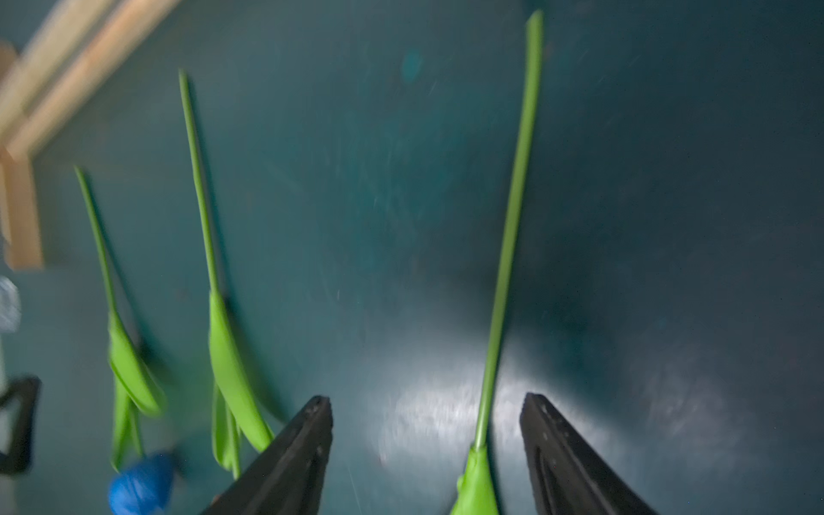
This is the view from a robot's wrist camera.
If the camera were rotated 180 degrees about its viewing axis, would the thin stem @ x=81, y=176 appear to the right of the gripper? yes
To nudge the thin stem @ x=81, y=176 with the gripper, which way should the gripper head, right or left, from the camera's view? left
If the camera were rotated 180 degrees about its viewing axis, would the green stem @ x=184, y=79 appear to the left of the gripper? no
